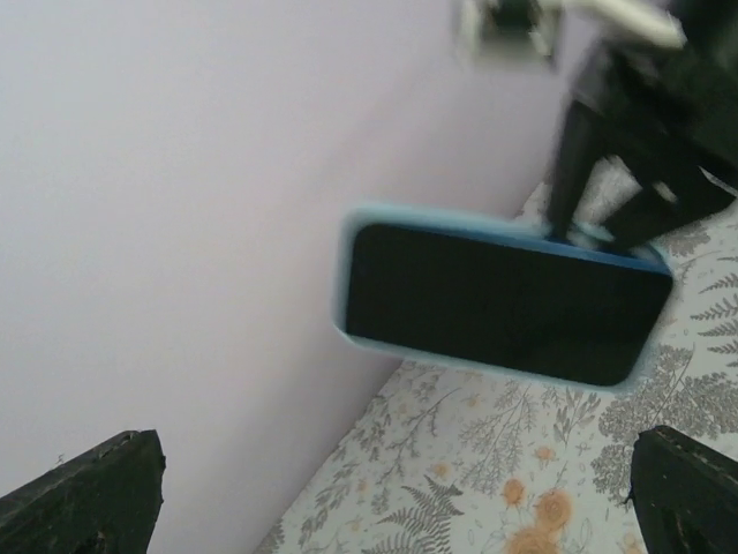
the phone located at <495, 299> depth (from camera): 9 inches
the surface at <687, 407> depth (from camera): 16 inches
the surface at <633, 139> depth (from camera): 7 inches
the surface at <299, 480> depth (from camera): 24 inches
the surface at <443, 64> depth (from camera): 22 inches
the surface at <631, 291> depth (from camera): 8 inches
